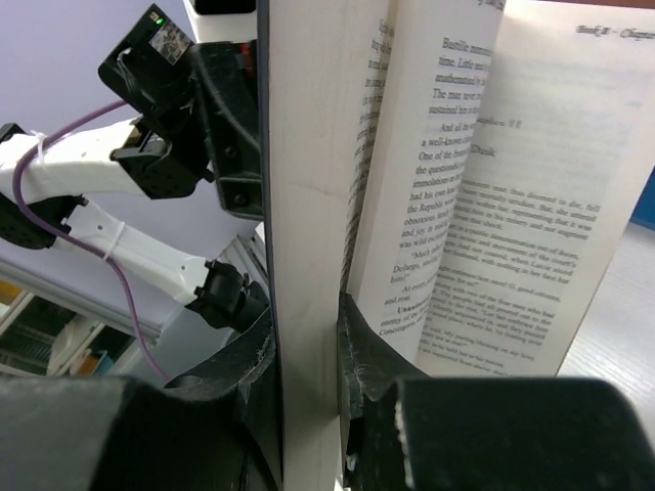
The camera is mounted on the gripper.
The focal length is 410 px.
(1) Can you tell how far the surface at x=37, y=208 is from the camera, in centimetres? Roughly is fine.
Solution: approximately 46 cm
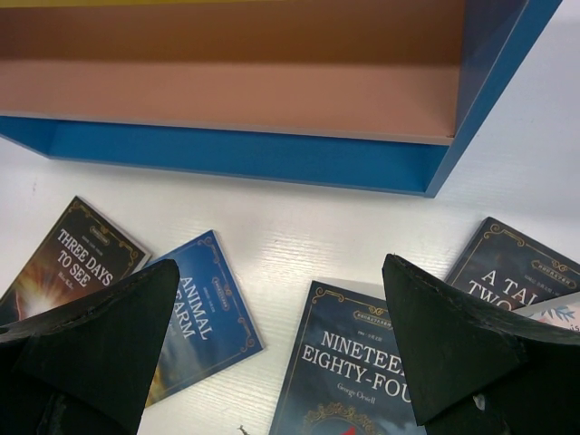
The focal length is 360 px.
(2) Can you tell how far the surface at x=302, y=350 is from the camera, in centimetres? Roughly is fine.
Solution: approximately 35 cm
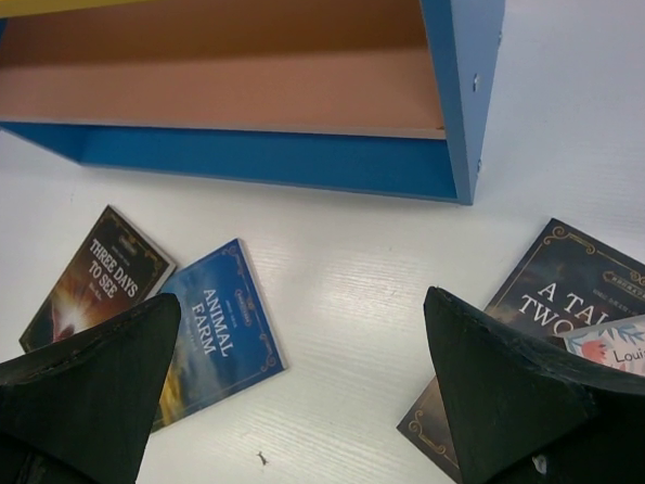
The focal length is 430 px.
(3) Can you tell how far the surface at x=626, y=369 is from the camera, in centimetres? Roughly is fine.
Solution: approximately 27 cm
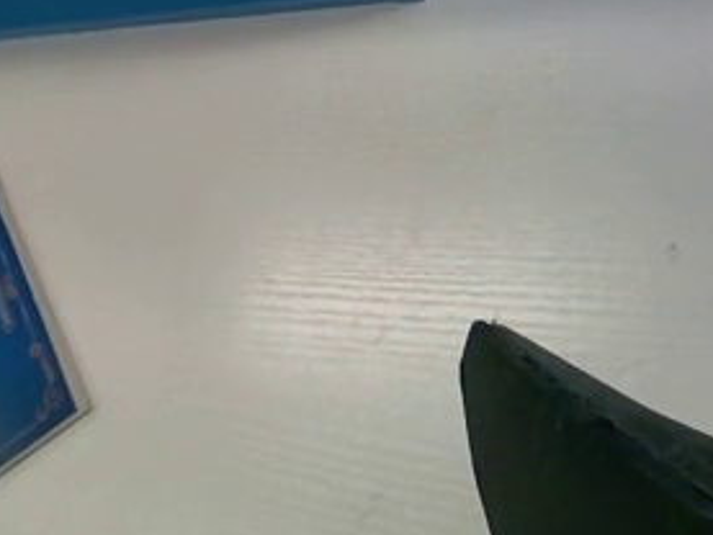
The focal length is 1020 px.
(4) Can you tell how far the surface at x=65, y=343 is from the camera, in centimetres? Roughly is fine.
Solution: approximately 45 cm
